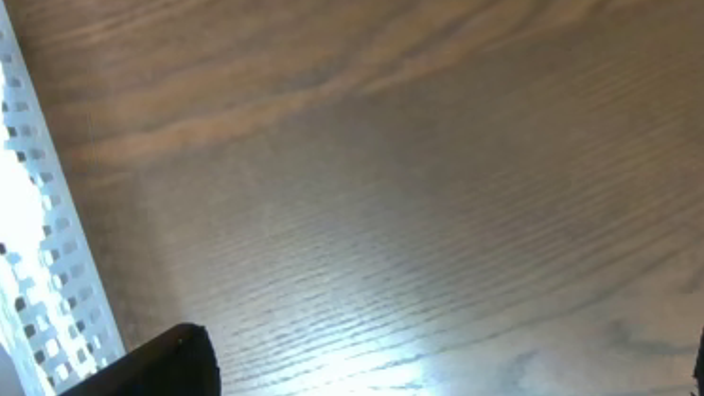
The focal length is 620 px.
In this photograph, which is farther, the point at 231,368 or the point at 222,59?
the point at 231,368

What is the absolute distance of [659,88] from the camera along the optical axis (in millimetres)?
335

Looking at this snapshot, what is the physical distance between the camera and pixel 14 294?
313mm

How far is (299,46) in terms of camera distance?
0.355 meters

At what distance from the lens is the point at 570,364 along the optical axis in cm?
37.0

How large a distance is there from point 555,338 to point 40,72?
340mm

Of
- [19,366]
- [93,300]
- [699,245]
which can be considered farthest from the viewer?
[93,300]

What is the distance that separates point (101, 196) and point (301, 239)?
0.391 ft

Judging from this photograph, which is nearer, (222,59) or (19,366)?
(19,366)

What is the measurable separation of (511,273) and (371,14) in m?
0.174

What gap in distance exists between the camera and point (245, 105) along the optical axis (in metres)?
0.365

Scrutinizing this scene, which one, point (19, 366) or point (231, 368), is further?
point (231, 368)

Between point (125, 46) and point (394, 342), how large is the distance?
23.3 cm

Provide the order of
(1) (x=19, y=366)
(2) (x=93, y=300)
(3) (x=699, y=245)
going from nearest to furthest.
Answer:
1. (1) (x=19, y=366)
2. (3) (x=699, y=245)
3. (2) (x=93, y=300)

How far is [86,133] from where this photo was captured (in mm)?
378

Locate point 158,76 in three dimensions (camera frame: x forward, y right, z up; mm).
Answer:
(368, -110, 70)

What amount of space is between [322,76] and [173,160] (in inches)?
3.93

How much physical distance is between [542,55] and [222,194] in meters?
0.203

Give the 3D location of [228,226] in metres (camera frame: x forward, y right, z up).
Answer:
(0.378, -0.071, -0.016)

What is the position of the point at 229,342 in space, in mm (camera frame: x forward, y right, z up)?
(391, -71, -85)

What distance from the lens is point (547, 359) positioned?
0.371 m

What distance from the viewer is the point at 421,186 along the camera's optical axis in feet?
1.185

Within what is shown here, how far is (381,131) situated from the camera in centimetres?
35.8
